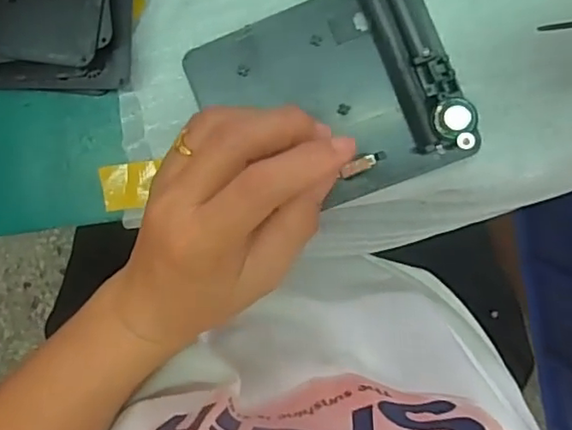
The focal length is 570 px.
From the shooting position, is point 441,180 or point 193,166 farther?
point 441,180

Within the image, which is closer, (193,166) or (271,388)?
(193,166)

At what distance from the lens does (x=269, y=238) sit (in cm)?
27.2

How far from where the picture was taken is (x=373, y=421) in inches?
9.76

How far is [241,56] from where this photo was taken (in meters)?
0.31

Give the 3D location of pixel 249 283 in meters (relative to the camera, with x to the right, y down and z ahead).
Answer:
(-0.019, 0.032, 0.278)

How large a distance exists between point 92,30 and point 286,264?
5.95 inches

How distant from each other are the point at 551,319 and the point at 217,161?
79.8 centimetres

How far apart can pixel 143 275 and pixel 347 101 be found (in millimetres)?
147

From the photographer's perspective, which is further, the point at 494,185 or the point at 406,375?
the point at 494,185

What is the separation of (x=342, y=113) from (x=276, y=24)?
62 mm

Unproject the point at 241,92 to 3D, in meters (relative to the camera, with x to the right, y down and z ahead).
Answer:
(-0.025, -0.069, 0.317)

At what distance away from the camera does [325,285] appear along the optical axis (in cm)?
39.5

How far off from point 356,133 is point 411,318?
0.357 ft

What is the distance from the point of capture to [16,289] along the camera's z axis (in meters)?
1.06

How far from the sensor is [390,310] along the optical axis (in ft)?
1.17

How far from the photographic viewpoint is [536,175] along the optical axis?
1.095 ft

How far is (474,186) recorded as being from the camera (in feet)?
1.10

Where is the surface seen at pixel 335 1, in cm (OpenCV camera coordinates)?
(2.7, -11.9, 31.4)

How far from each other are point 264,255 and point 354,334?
90 millimetres

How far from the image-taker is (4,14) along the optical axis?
0.26m

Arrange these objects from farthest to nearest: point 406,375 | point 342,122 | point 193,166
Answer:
point 342,122, point 406,375, point 193,166

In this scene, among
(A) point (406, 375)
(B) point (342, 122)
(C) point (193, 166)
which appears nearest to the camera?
(C) point (193, 166)
